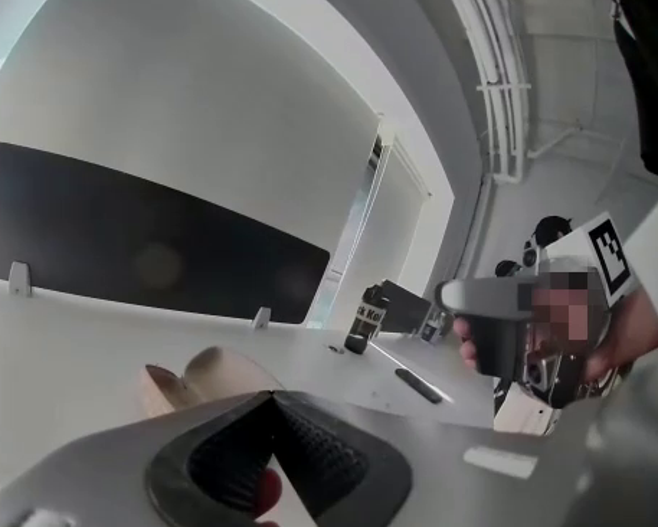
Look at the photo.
What's the distance from my viewpoint to the surface at (x=255, y=113)? In m, please. Use a full sentence. By my estimate, the surface at (x=255, y=113) is 0.583 m from the camera.
what is distance of the surface at (x=376, y=231) to the camera
In m, please. Use a full sentence. The surface at (x=376, y=231) appears at a camera distance of 1.250 m.
please estimate depth for the surface at (x=455, y=254)
In m, please. Use a full sentence. The range from the camera to the surface at (x=455, y=254) is 2.178 m.
What depth does the camera see the surface at (x=314, y=287) at? In m, please. Use a full sentence. The picture puts the surface at (x=314, y=287) at a depth of 0.626 m.
If you stretched a string from the surface at (x=376, y=231) straight to the surface at (x=455, y=254), how long would it be? In m, please. Use a full sentence. As the crow flies, the surface at (x=376, y=231) to the surface at (x=455, y=254) is 1.388 m.
Depth-wise, the surface at (x=203, y=310) or the surface at (x=438, y=143): which comes first? Use a full sentence. Depth-wise, of the surface at (x=203, y=310) and the surface at (x=438, y=143), the nearer is the surface at (x=203, y=310).
